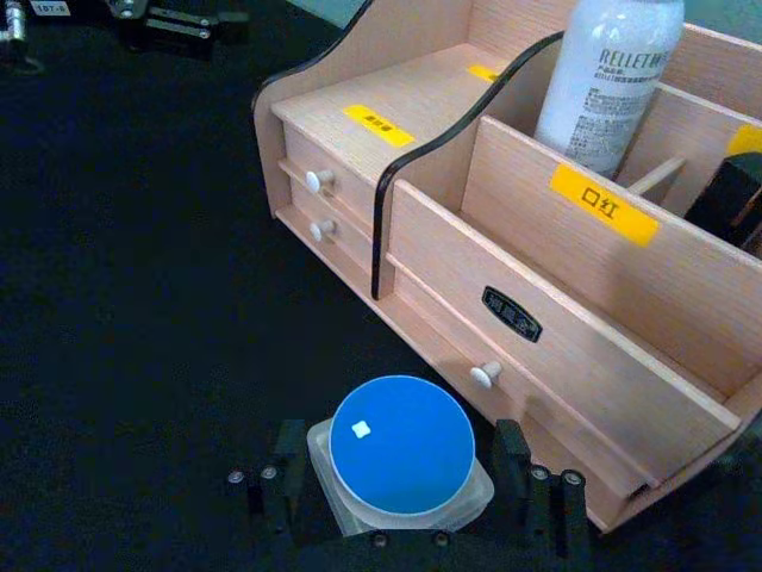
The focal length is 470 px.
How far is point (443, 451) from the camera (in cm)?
16.9
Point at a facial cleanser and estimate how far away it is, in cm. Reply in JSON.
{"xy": [607, 78], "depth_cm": 19.3}
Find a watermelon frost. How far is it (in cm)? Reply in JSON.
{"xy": [401, 447], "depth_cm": 17.0}
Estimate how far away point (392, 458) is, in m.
0.167
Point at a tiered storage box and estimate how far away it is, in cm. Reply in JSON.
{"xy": [358, 132], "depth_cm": 26.0}
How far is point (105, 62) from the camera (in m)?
0.493
